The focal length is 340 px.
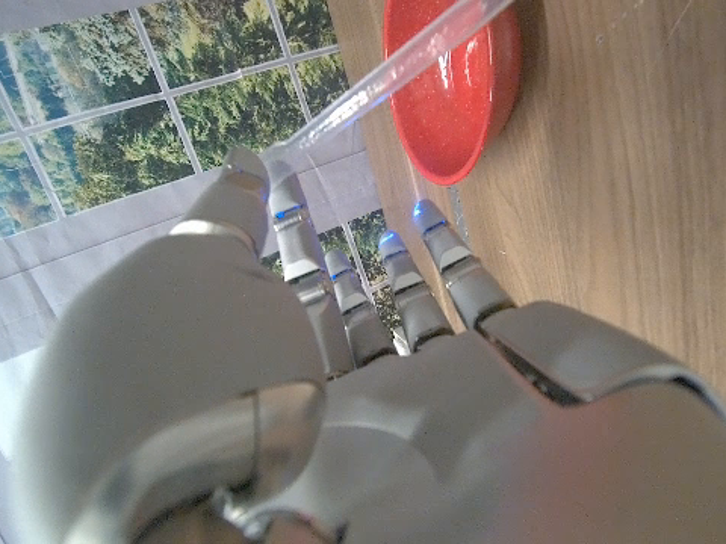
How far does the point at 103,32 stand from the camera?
507mm

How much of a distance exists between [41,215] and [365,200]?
1.598ft

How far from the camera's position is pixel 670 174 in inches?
6.99

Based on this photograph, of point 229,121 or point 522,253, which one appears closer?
point 522,253

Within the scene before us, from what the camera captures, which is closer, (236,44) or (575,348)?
(575,348)

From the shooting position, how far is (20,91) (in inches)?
19.09

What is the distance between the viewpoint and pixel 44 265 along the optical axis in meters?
0.50

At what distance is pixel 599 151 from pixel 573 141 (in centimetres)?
2.0

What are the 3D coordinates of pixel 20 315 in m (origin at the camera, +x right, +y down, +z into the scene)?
(-0.491, 0.057, 0.497)

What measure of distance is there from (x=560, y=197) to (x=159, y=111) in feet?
1.86

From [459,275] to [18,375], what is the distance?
665 millimetres

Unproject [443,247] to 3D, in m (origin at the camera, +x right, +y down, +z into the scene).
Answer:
(0.035, -0.010, 0.143)

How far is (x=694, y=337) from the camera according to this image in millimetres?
189

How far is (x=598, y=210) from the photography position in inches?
8.79

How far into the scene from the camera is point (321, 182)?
606 millimetres

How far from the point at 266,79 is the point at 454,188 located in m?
0.38

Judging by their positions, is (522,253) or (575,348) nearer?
(575,348)

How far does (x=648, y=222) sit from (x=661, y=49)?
8.3cm

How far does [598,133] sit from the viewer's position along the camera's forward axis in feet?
0.68

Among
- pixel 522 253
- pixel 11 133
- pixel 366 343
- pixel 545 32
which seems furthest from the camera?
pixel 11 133

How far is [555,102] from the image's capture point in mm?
230

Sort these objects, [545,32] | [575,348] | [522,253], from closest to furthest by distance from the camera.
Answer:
[575,348]
[545,32]
[522,253]

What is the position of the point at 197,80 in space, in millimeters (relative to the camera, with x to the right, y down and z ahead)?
(-259, -275, 542)
